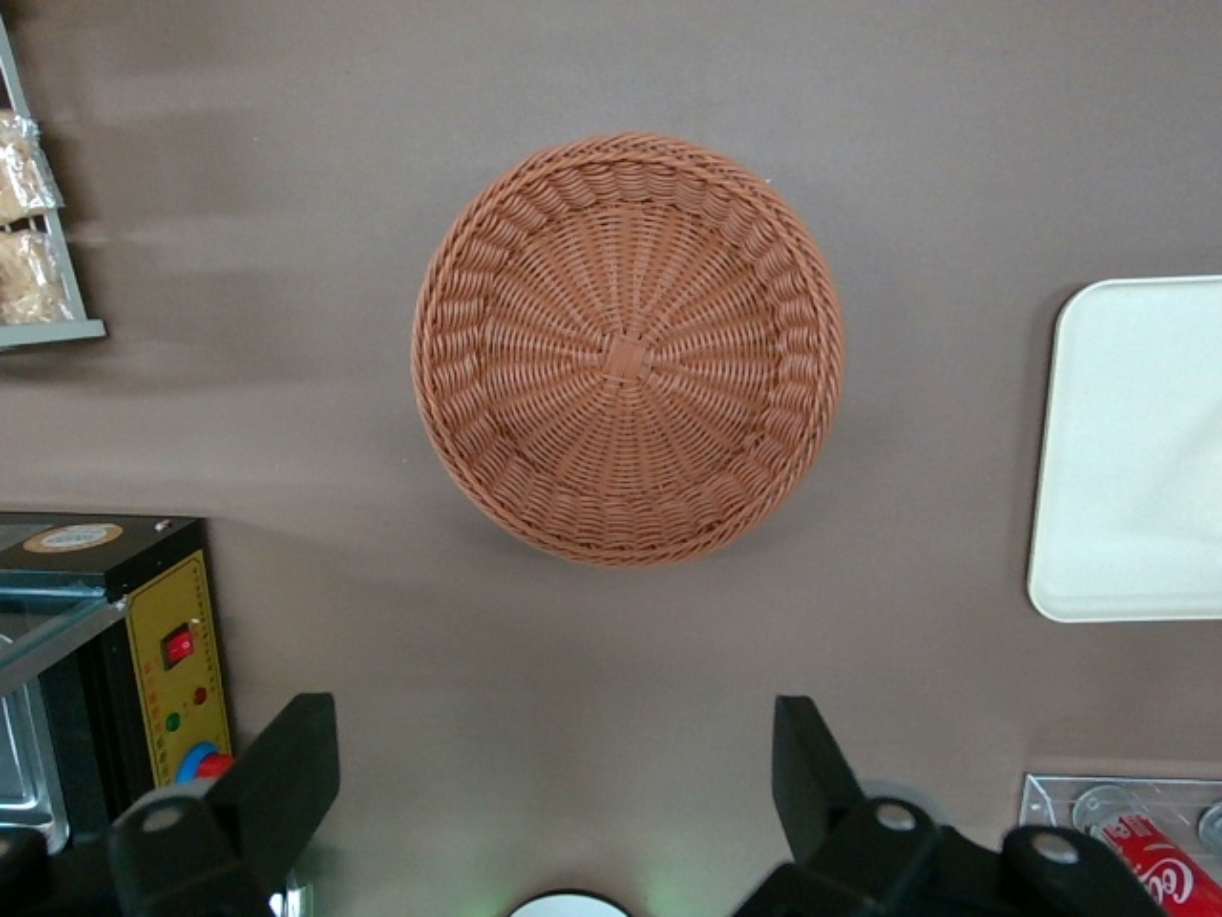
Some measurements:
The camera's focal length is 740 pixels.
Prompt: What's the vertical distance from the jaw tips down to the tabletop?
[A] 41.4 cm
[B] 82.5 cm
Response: A

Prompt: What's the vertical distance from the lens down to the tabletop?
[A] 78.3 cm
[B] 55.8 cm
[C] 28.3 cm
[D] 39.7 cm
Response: B

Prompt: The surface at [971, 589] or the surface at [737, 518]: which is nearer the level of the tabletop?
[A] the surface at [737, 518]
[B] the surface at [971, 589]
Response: B

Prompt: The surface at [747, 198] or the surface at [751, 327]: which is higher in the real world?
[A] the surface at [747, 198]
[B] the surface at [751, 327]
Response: A

